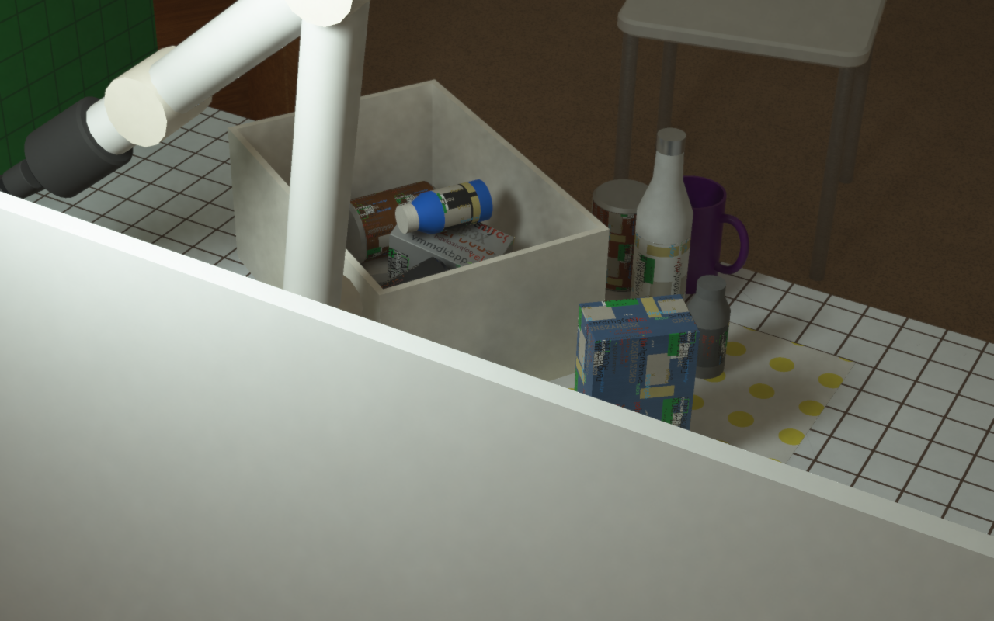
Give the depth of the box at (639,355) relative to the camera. 1.60 m
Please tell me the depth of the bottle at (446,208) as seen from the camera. 1.81 m
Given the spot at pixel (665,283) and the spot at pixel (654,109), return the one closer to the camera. the spot at pixel (665,283)
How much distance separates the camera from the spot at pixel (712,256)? 1.93 m
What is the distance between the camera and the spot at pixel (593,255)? 1.75 m
